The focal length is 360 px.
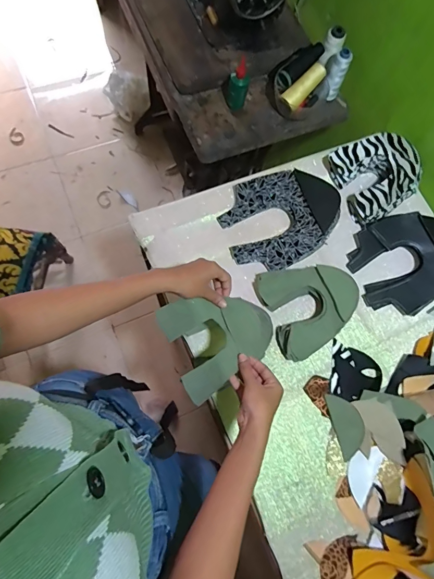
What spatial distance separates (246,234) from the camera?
73.9cm

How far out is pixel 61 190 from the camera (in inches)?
60.01

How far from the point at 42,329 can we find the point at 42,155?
1400mm

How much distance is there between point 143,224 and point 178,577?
0.556 meters

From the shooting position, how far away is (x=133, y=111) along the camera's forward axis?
5.181 feet

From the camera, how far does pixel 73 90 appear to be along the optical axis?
5.586 feet

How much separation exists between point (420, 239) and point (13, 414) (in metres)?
0.737

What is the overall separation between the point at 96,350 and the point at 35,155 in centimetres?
88.0

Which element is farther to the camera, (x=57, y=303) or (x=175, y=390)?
(x=175, y=390)

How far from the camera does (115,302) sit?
18.69 inches

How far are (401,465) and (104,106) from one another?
1.742 meters

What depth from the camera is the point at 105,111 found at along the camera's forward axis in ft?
5.393

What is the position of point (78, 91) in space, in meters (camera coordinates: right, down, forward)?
(-0.651, -0.931, 1.702)

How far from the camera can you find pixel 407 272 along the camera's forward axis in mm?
731

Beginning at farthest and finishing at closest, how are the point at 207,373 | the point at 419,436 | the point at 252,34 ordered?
1. the point at 252,34
2. the point at 419,436
3. the point at 207,373

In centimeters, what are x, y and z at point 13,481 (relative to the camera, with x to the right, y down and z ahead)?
(-13.0, 12.3, 23.5)

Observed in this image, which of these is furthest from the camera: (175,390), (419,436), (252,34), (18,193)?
(18,193)

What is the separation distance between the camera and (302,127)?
0.836 meters

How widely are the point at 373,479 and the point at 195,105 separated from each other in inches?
32.53

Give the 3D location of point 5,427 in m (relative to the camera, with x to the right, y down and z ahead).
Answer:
(-0.143, 0.093, 0.247)

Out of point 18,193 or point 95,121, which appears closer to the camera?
point 18,193

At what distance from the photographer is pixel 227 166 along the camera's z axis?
1197mm

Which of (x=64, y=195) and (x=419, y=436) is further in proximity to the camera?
(x=64, y=195)
